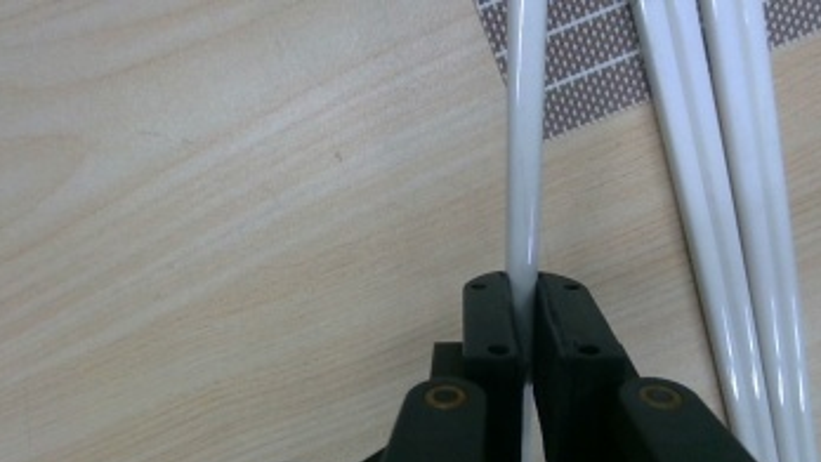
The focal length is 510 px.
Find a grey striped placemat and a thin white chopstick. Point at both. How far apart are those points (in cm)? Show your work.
Grey striped placemat: at (598, 78), depth ≈ 13.5 cm
Thin white chopstick: at (723, 272), depth ≈ 14.1 cm
Offset across the image ≈ 6.3 cm
Depth offset = 14.1 − 13.5 = 0.6 cm
Total distance = √(offset across the image² + depth offset²) = √(6.3² + 0.6²) = 6.3 cm
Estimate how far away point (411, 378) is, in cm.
14.9
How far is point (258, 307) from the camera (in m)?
0.144
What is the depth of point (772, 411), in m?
0.149
